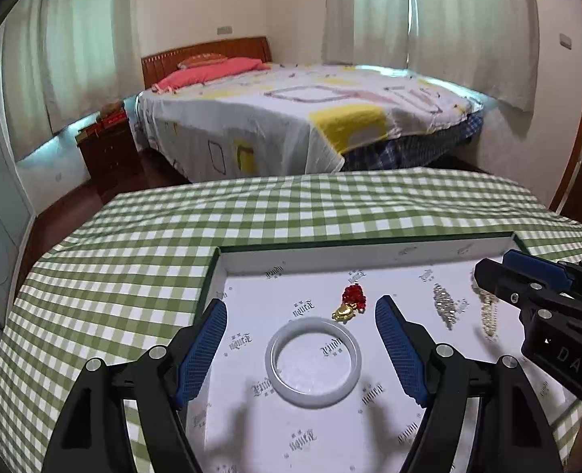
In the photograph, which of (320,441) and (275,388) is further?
(275,388)

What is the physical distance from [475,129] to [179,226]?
1482 mm

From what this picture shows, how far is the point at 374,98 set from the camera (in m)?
0.585

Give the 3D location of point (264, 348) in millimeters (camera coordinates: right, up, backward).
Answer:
(-21, -86, -176)

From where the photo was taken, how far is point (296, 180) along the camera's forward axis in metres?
0.390

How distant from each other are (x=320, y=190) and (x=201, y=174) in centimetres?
69.7

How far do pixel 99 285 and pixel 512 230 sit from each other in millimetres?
550

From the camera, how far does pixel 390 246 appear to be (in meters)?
0.213

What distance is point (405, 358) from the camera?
73 mm

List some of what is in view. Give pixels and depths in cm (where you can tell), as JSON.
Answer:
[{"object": "bangle", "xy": [313, 362]}, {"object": "tray", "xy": [362, 246], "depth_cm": 21.3}]

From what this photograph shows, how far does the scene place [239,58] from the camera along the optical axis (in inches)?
66.24

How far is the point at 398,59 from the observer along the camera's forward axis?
49.25 inches

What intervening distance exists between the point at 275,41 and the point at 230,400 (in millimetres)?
2871

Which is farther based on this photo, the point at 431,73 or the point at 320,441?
the point at 431,73

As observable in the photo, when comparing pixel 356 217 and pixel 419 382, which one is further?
pixel 356 217

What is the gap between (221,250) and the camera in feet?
0.716

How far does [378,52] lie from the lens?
129.6cm

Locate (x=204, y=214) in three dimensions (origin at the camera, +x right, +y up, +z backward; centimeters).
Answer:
(-11.3, 2.8, -31.0)
